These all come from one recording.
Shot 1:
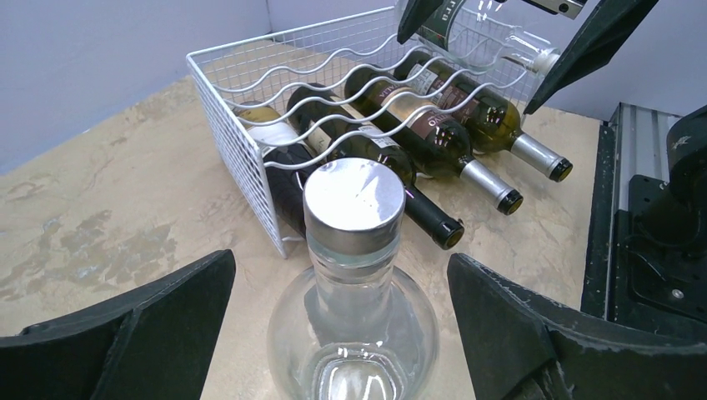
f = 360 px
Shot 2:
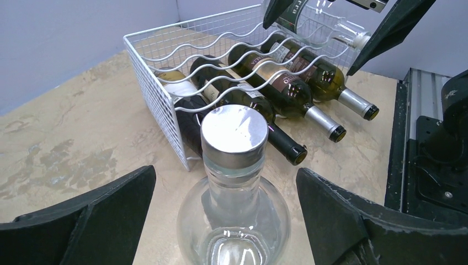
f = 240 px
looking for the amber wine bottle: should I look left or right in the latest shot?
right
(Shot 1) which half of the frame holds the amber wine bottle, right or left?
right
